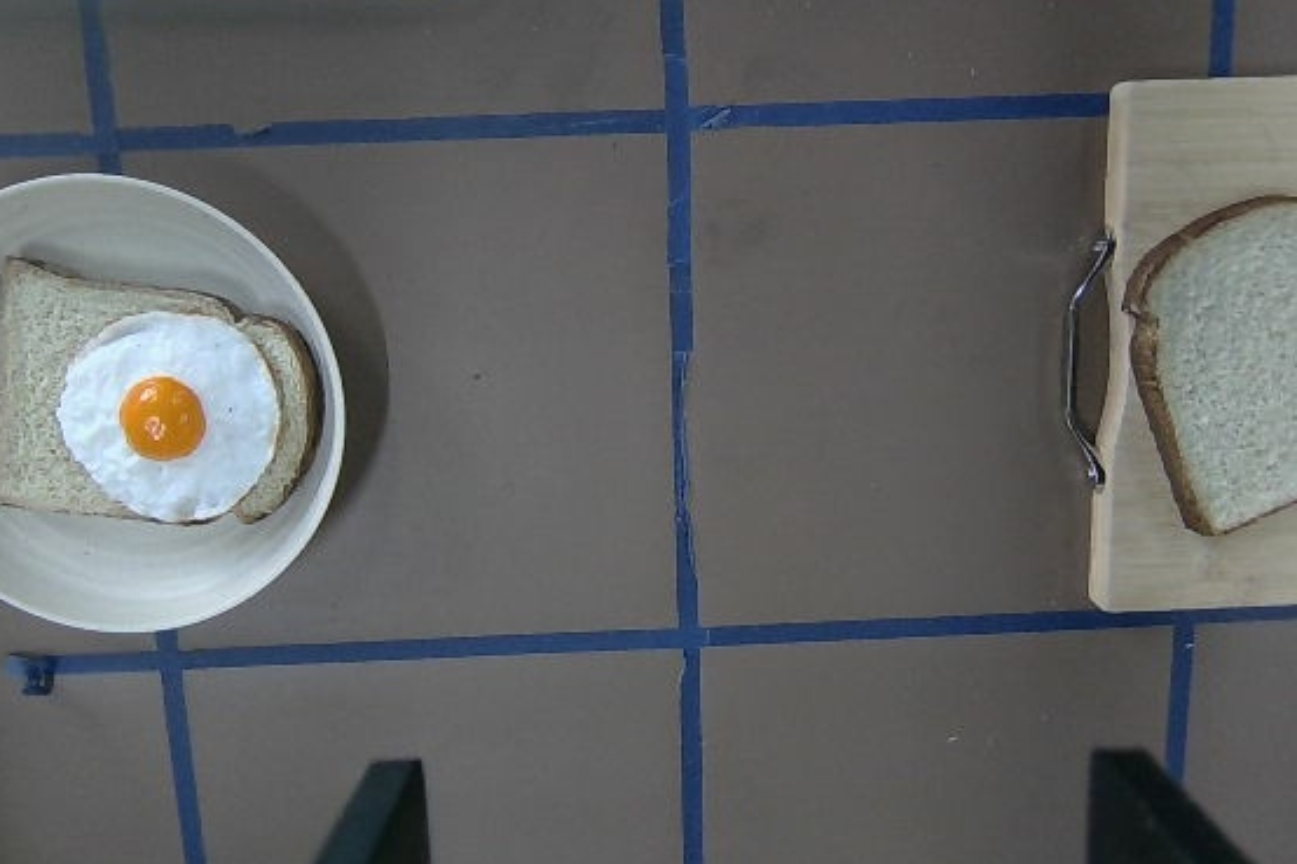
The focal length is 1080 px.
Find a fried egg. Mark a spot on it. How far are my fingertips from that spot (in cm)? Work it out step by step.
Where the fingertips would meet: pixel (752, 786), depth ~ 16.0 cm
Fried egg: pixel (167, 415), depth ~ 45.8 cm
Ahead = object depth - fingertip depth = 45.8 - 16.0 = 29.8 cm
Right of the fingertips ~ -22.7 cm
Down from the fingertips ~ -4.5 cm
Total distance = sqrt(ahead**2 + right**2 + down**2) = sqrt(29.8**2 + (-22.7)**2 + (-4.5)**2) = 37.7 cm
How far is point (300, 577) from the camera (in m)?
0.505
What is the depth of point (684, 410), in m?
0.495
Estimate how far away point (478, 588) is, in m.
0.508
